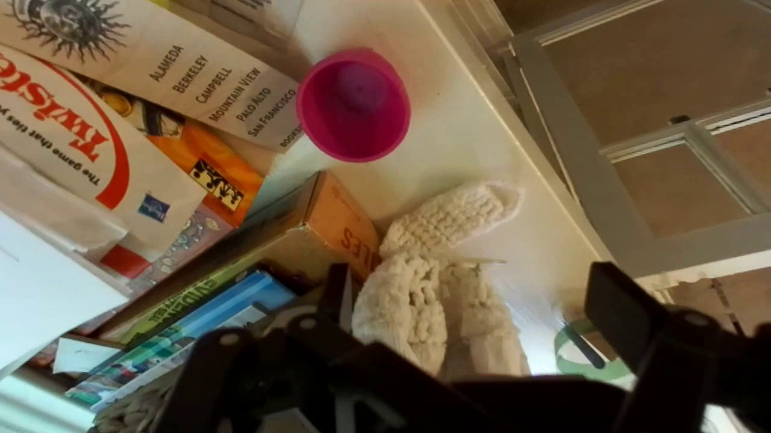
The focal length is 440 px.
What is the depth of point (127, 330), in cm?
33.2
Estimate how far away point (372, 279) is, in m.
0.257
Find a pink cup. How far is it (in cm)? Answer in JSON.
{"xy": [352, 94], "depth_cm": 24.6}
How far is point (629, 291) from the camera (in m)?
0.134
